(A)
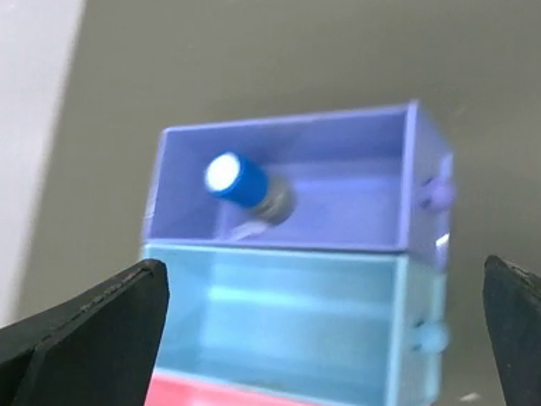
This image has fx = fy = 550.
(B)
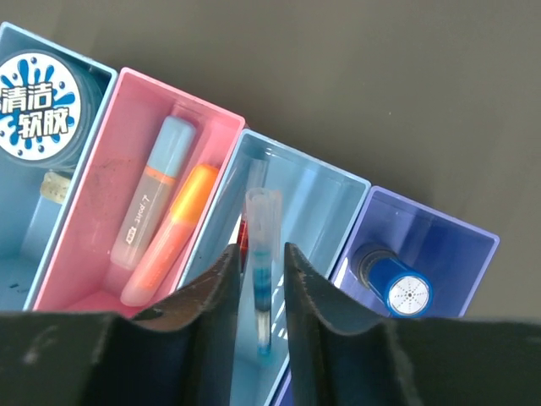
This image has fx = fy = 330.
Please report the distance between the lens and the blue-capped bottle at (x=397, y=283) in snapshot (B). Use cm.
18.0
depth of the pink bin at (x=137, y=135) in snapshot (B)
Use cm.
21.3
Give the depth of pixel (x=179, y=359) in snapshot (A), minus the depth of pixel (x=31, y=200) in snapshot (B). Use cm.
11.0
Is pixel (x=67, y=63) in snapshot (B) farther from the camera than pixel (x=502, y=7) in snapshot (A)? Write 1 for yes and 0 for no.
0
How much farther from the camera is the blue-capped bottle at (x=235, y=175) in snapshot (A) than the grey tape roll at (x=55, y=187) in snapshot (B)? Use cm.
8.1
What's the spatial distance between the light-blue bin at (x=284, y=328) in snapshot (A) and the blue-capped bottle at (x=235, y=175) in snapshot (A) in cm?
10.8
